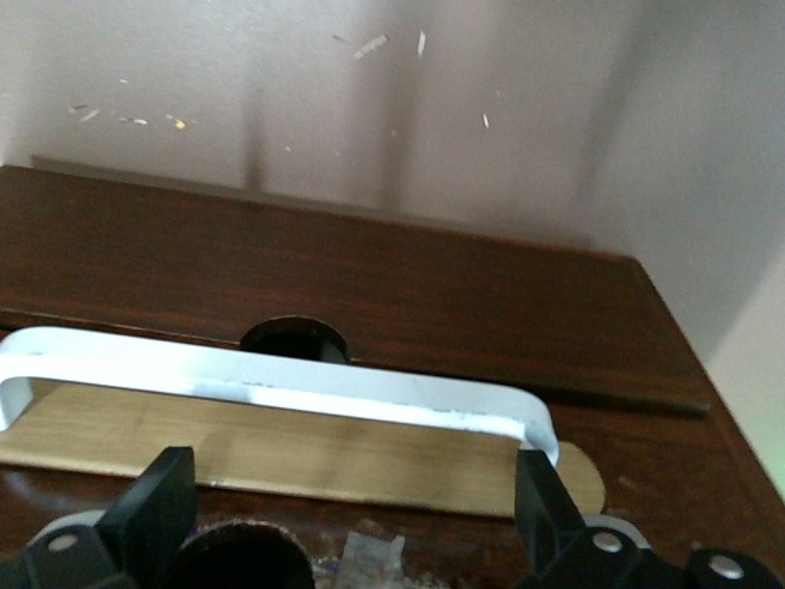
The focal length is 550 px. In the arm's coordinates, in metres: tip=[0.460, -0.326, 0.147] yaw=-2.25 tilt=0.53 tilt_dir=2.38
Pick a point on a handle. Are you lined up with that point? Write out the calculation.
Handle: at (51, 352)
Going straight down, the gripper lands at: (357, 463)
Gap right in the picture ~ -0.079 m
Gap up in the picture ~ 0.044 m
Picture right, in the arm's axes = (cos(yaw), sin(yaw)) = (cos(-2.25), sin(-2.25)) = (-0.628, -0.778)
Picture up, in the arm's axes = (-sin(yaw), cos(yaw)) = (0.778, -0.628)
Move = gap right * picture right + gap up * picture up = -0.079 * (-0.628, -0.778) + 0.044 * (0.778, -0.628) = (0.084, 0.034) m
Goal = tip + move = (0.460, -0.326) + (0.084, 0.034) = (0.544, -0.292) m
Length of the move = sqrt(0.084**2 + 0.034**2) = 0.091 m
Lined up (within 0.02 m)? 0.091 >= 0.02, so no
